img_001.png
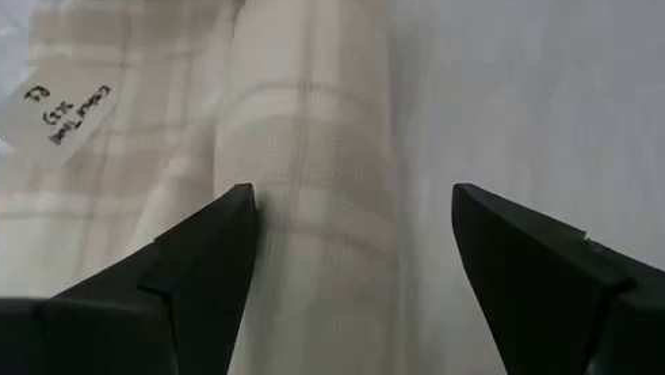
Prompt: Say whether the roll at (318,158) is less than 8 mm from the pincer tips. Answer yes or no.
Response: no

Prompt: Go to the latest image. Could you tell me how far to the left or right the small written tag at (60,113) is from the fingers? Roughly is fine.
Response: For the small written tag at (60,113): 131 mm to the left.

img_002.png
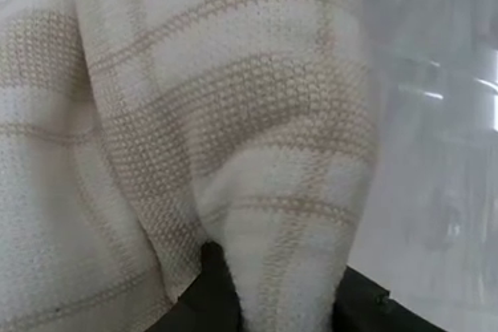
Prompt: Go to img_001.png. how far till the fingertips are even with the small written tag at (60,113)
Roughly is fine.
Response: 101 mm from the fingertips.

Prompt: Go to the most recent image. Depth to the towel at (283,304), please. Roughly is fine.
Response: Estimated at 75 mm.

